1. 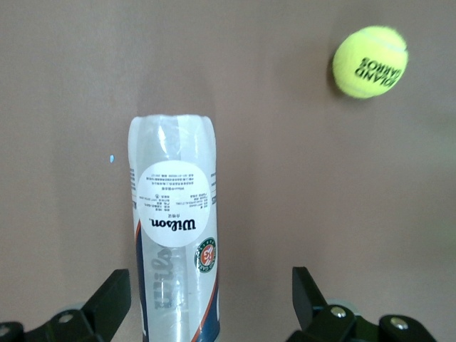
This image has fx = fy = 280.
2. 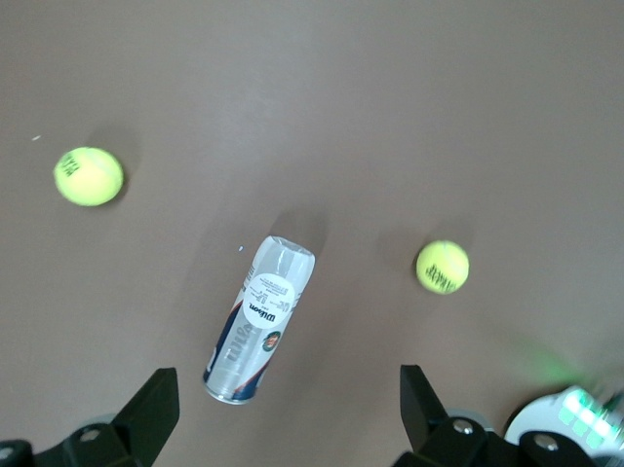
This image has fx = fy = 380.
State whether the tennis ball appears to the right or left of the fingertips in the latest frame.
left

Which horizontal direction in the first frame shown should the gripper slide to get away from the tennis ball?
left

